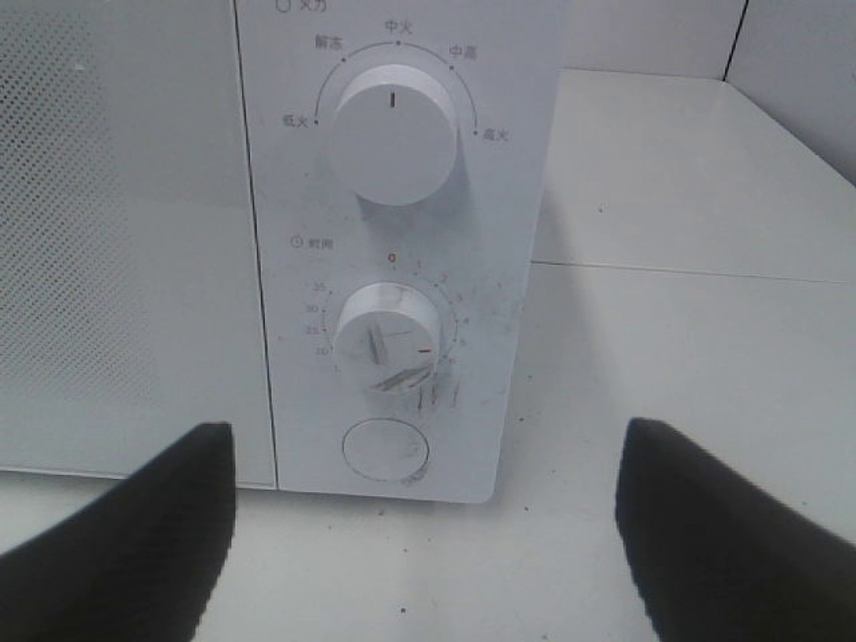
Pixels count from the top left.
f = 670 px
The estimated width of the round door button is 35 mm.
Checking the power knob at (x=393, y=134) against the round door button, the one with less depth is the power knob.
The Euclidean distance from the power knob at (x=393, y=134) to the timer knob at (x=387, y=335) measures 70 mm.
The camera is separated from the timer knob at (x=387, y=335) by 226 mm.
